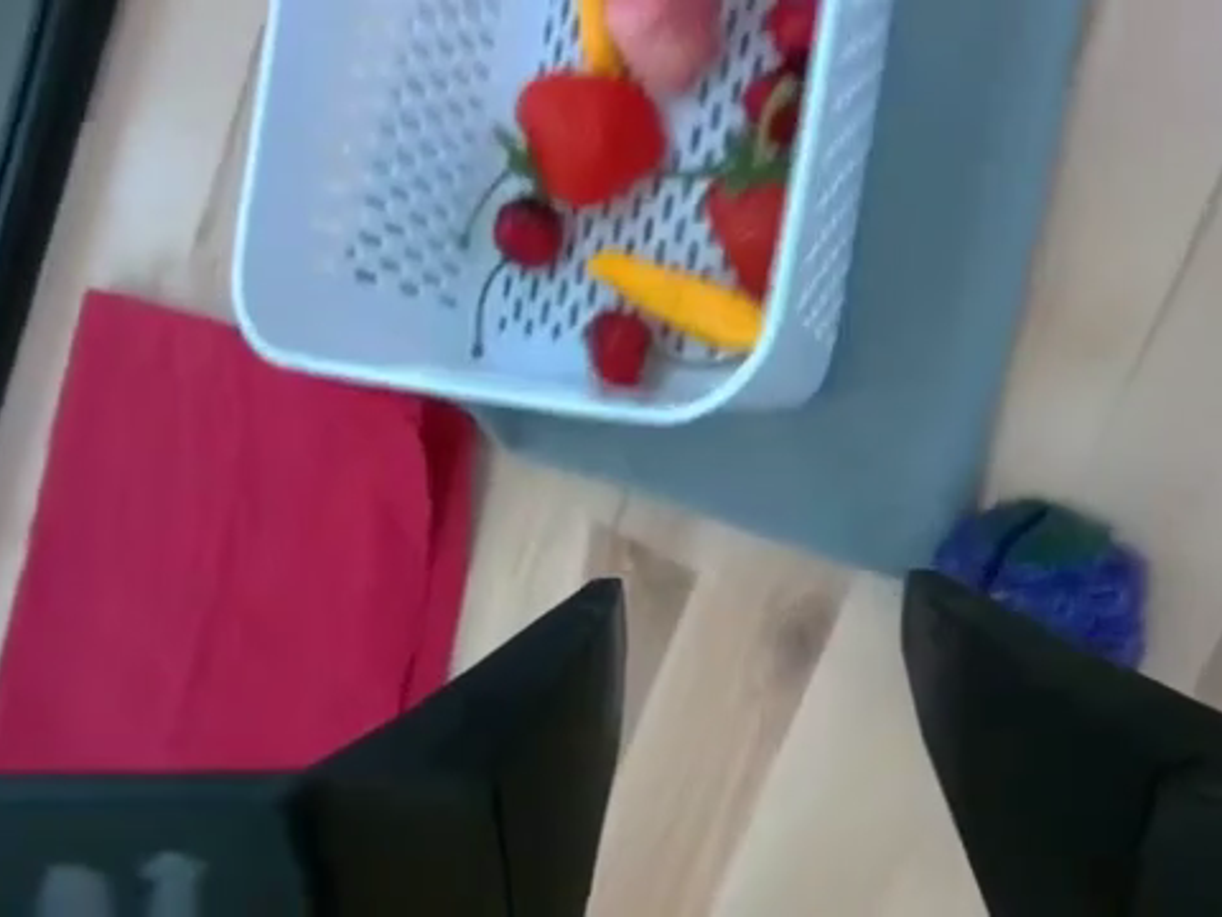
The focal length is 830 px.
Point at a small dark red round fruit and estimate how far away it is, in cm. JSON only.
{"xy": [530, 233], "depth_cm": 26.1}
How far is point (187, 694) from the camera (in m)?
0.336
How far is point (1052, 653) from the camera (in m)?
0.079
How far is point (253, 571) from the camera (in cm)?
32.3
